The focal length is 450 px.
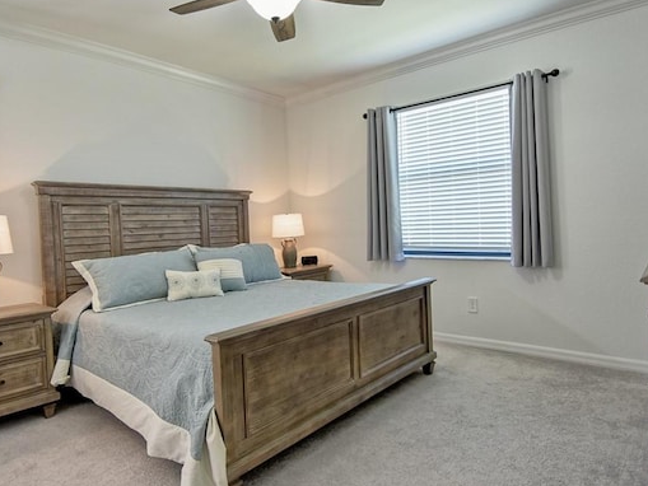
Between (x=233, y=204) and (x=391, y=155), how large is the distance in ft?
5.28

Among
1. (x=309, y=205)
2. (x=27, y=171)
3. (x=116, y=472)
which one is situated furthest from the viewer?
(x=309, y=205)

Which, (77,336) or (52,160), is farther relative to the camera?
(52,160)

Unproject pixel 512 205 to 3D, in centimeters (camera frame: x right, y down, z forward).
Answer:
(150, -30, 361)

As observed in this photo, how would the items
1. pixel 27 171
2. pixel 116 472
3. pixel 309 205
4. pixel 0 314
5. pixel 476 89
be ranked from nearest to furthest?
pixel 116 472 → pixel 0 314 → pixel 27 171 → pixel 476 89 → pixel 309 205

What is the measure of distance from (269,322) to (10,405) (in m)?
1.71

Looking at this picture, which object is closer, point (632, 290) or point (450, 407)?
point (450, 407)

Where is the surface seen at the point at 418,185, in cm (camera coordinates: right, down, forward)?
(89, -55, 427)

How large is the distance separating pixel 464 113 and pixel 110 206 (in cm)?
304

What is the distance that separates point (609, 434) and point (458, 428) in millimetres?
724

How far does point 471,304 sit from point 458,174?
3.77ft

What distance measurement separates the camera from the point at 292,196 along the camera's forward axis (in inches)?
204

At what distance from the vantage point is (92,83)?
3.50 metres

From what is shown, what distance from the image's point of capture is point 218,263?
3.42m

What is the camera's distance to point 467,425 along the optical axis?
8.06ft

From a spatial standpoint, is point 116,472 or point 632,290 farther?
point 632,290

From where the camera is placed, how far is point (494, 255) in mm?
3841

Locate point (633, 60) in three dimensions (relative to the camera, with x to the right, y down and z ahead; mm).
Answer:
(2122, -1255, 3131)

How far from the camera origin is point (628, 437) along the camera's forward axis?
226 centimetres

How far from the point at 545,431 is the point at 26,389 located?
2.90 metres

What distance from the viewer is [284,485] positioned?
194 cm

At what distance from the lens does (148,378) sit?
2.16 metres

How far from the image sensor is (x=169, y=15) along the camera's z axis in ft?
10.0
